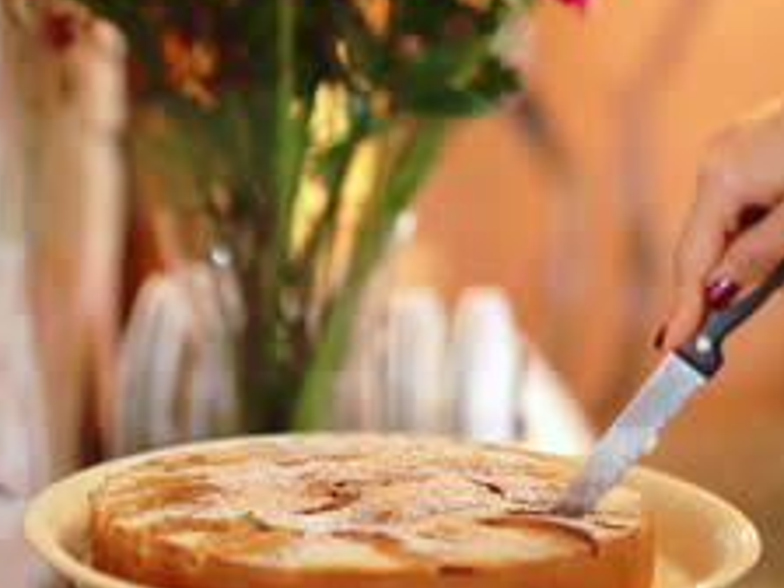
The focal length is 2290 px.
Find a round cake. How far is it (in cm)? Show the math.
Pixel: (372, 526)
Edges: (92, 512), (652, 540)
Size in pixels = sqrt((652 - 92)**2 + (540 - 512)**2) = 561 px
Physical size ~ 23.1 cm
Depth = focal length * physical size / size in pixels = 2290 * 23.1 / 561 = 94.3 cm
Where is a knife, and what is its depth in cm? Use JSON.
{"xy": [663, 397], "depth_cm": 99.9}
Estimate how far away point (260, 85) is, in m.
1.347
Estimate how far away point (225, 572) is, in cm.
90.6
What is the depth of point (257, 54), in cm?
134.1
